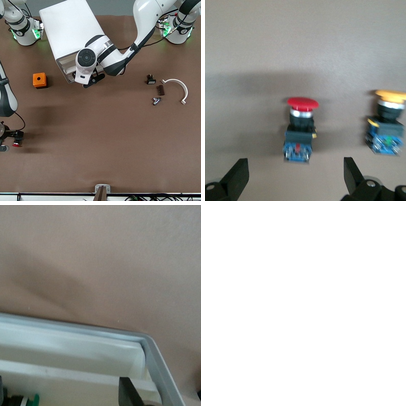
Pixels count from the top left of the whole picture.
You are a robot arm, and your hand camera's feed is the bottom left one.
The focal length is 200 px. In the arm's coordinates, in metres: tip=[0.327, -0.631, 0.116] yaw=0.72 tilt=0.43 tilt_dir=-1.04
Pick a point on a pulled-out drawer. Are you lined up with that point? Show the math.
Pulled-out drawer: at (148, 347)
Spot straight below the gripper: (72, 313)
Error right in the image ≈ 0.101 m
Error up in the image ≈ -0.034 m
Image right, in the arm's axes = (cos(yaw), sin(yaw)) = (cos(0.72), sin(0.72)) = (0.752, 0.659)
Image up, in the arm's axes = (-sin(yaw), cos(yaw)) = (-0.659, 0.752)
Move = error right · image right + error up · image up = 0.101 · (0.752, 0.659) + (-0.034) · (-0.659, 0.752) = (0.098, 0.041) m
Target = tip + move = (0.327, -0.631) + (0.098, 0.041) = (0.425, -0.590) m
Distance to move = √(0.098² + 0.041²) = 0.106 m
Lined up (within 0.02 m)? 0.106 ≥ 0.02, so no
